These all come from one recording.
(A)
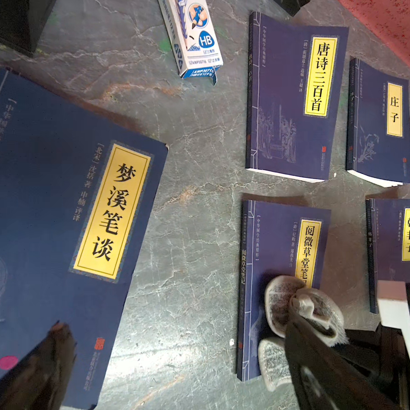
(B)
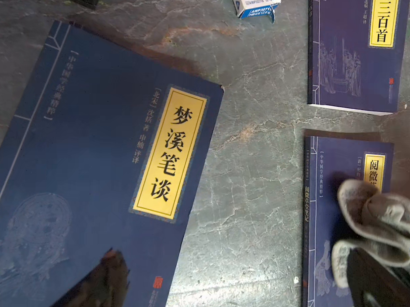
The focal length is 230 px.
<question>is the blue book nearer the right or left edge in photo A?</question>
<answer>Left</answer>
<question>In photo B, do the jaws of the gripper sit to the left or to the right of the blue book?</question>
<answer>Right</answer>
